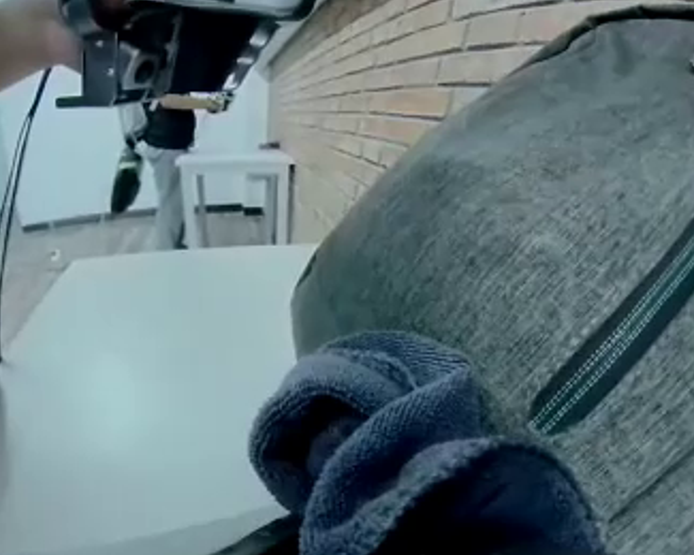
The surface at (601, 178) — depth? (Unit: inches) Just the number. 3.8
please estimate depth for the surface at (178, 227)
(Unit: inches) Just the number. 75.6
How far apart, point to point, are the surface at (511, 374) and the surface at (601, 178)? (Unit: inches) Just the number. 3.1
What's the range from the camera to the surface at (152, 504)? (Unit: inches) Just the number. 6.0
